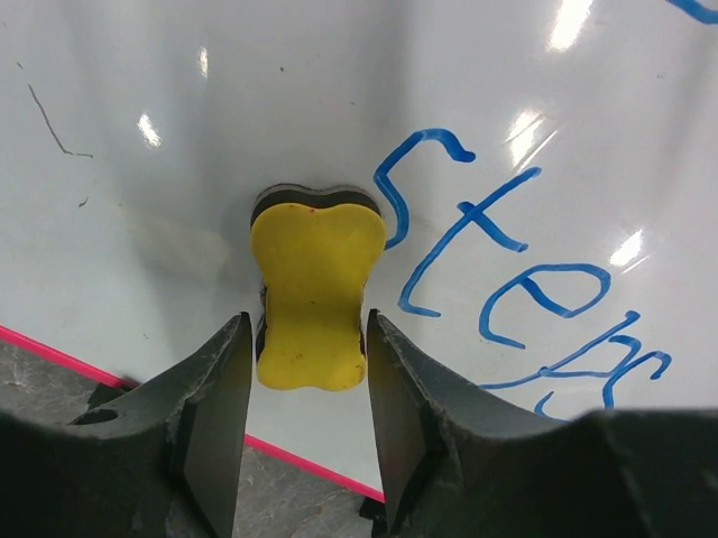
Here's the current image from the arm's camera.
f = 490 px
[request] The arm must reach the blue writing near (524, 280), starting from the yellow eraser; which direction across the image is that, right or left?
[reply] Right
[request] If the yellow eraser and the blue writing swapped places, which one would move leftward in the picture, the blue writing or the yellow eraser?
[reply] The blue writing
